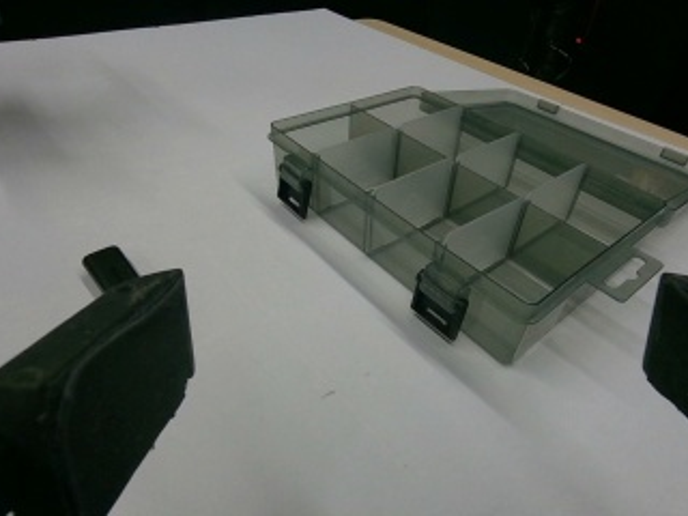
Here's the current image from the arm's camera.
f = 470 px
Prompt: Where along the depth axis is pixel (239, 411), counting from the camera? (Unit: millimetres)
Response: 188 millimetres

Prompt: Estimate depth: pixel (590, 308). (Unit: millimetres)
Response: 236 millimetres

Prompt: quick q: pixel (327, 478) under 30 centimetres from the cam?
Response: yes

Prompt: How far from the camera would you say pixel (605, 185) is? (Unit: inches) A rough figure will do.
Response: 10 inches

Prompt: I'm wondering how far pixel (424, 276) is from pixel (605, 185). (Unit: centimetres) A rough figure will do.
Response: 13 centimetres

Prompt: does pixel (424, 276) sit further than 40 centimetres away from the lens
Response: no

